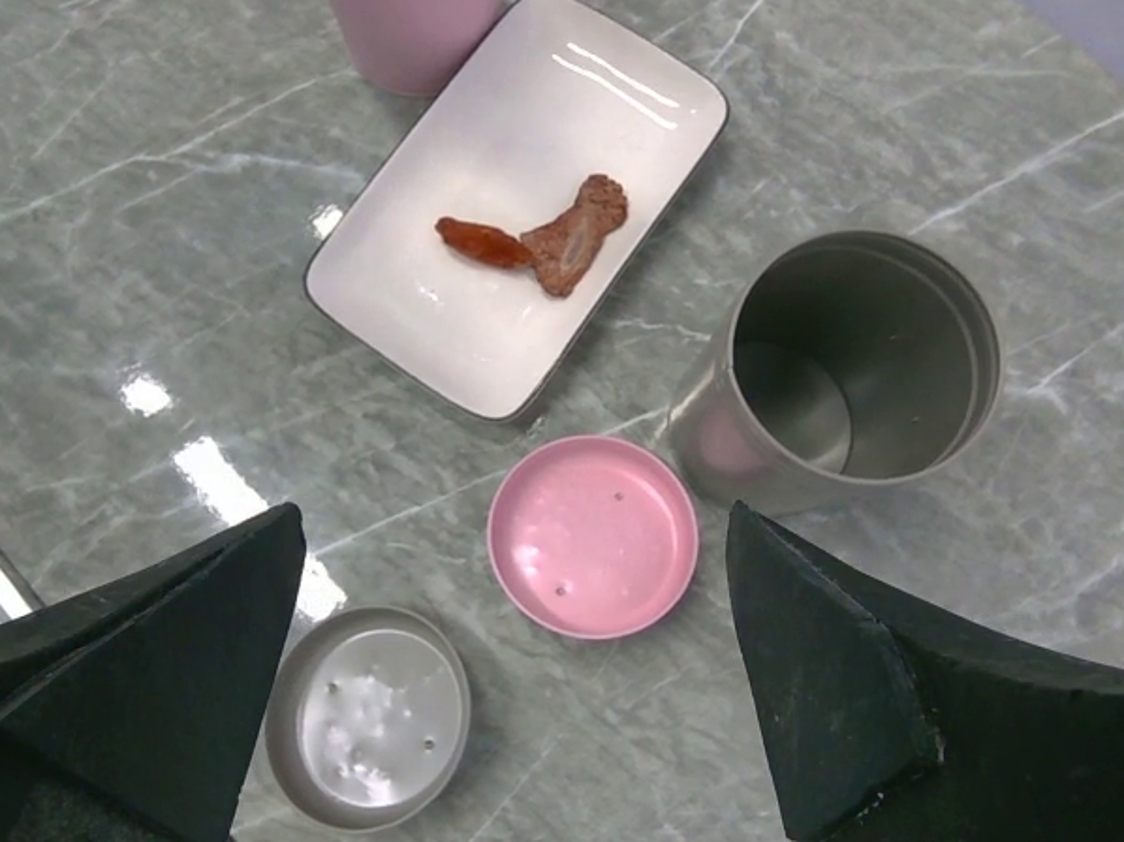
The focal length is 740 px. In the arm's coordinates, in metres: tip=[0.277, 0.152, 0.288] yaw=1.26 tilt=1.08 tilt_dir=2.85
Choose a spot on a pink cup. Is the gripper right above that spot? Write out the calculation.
Pink cup: pixel (406, 32)
Where the gripper would land: (549, 563)
Error right in the picture ≈ -0.082 m
Error up in the picture ≈ 0.300 m
Picture right, in the arm's axes = (cos(yaw), sin(yaw)) = (cos(1.26), sin(1.26)) = (0.306, 0.952)
Picture up, in the arm's axes = (-sin(yaw), cos(yaw)) = (-0.952, 0.306)
Move = error right × picture right + error up × picture up = -0.082 × (0.306, 0.952) + 0.300 × (-0.952, 0.306) = (-0.311, 0.014) m
Goal = tip + move = (0.277, 0.152) + (-0.311, 0.014) = (-0.034, 0.166) m
Distance to move = √((-0.311)² + 0.014²) = 0.311 m
Lined up (within 0.02 m)? 0.311 ≥ 0.02, so no
